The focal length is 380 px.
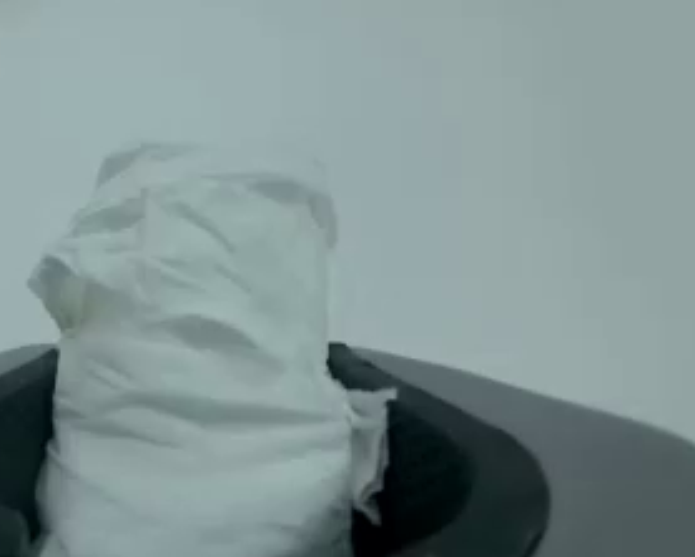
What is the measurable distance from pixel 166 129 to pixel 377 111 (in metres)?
0.487

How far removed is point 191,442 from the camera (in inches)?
3.15

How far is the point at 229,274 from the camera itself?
0.294 ft

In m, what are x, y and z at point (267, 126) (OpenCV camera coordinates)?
(-0.162, -0.324, 0.768)

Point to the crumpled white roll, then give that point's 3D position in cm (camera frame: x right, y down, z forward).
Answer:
(204, 417), at (-2.9, 3.2, 8.2)

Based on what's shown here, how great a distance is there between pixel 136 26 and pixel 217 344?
107.9 cm

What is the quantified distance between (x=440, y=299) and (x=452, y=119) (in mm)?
363

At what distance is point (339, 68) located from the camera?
2.524 feet

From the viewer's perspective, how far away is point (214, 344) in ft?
0.280

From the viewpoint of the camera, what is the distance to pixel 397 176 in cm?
77.9

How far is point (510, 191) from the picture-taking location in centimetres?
78.9

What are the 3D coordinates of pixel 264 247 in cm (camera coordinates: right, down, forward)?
(-2.0, -0.7, 9.6)

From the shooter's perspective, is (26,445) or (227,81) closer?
(26,445)

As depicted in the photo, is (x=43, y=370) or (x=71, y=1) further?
(x=71, y=1)

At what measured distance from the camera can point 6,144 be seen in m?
0.746

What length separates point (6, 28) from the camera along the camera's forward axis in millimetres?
730
